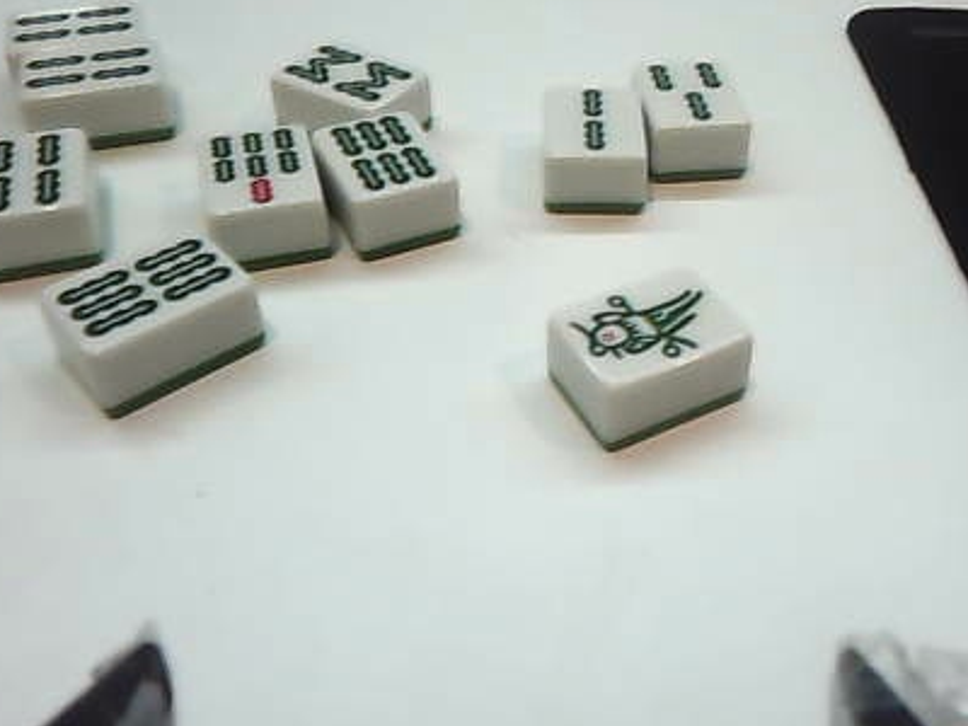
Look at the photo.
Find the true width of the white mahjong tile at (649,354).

4.8 cm.

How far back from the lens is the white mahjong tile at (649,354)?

26.7 cm.

